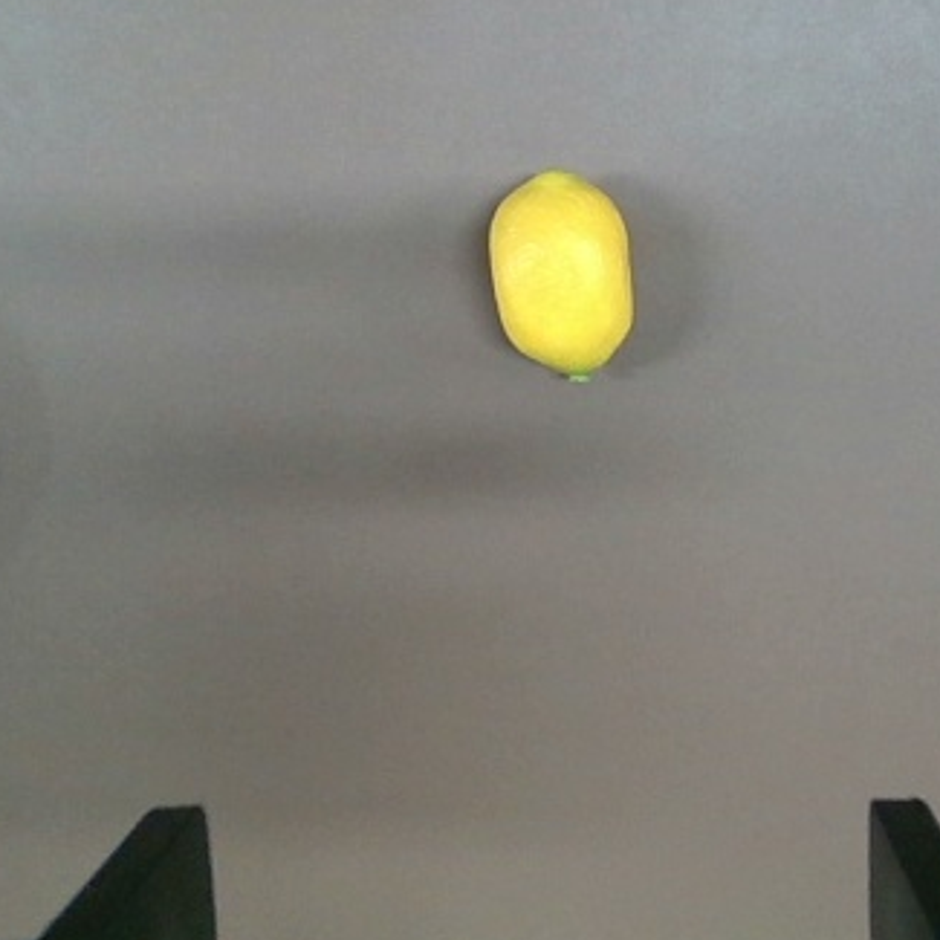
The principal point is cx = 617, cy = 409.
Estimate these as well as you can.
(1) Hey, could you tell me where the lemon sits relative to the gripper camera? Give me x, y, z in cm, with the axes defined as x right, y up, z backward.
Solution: [-2.4, 7.1, -45.2]
